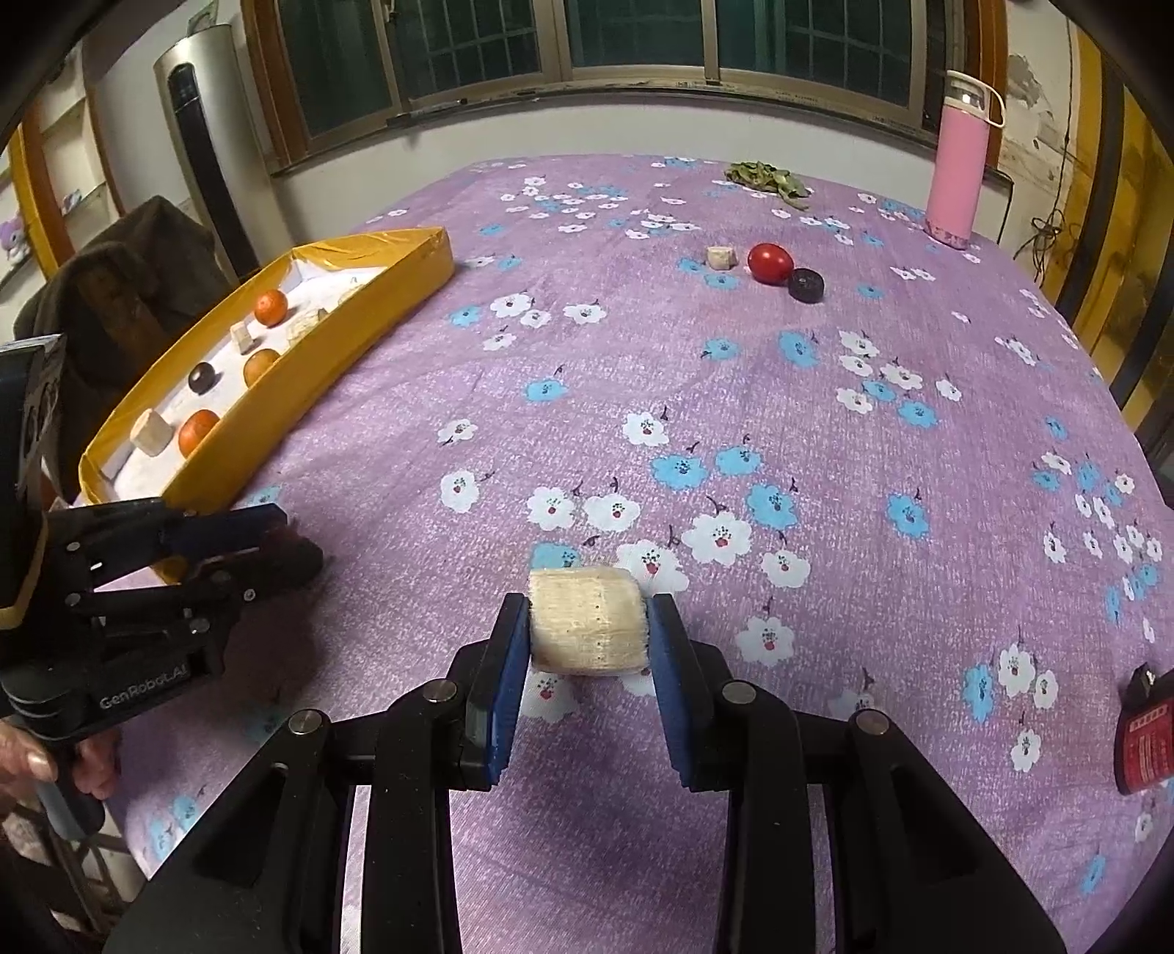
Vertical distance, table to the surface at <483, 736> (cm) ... 6
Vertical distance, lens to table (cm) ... 14
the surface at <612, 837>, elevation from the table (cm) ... 0
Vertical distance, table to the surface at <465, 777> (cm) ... 6
